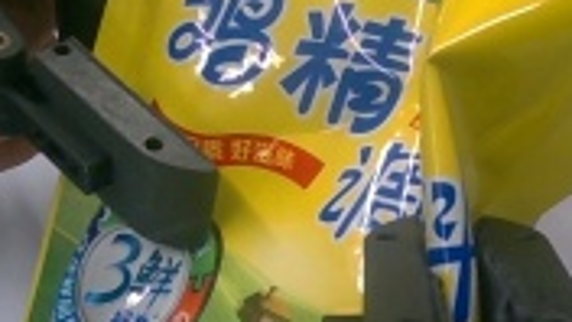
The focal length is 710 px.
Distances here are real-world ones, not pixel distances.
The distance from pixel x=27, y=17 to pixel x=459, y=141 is 14.0 centimeters.
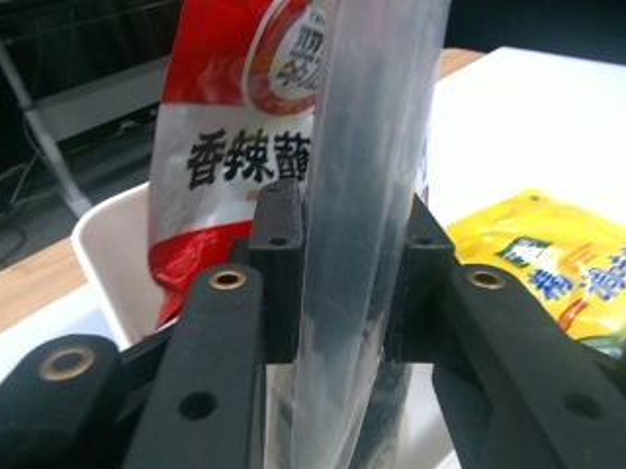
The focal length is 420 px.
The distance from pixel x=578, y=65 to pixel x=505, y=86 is 13.1 centimeters.
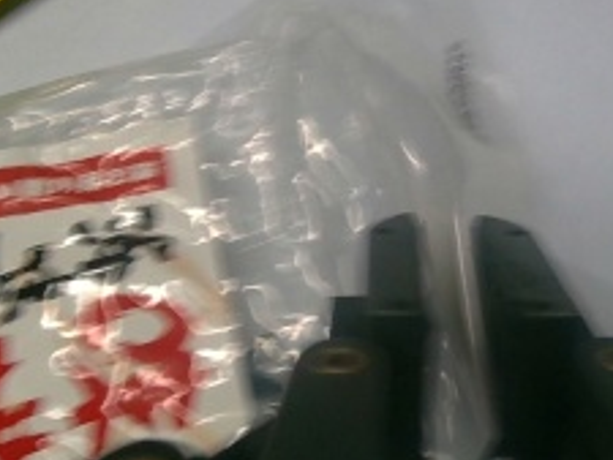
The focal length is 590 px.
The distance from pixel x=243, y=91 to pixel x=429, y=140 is 5.4 centimeters.
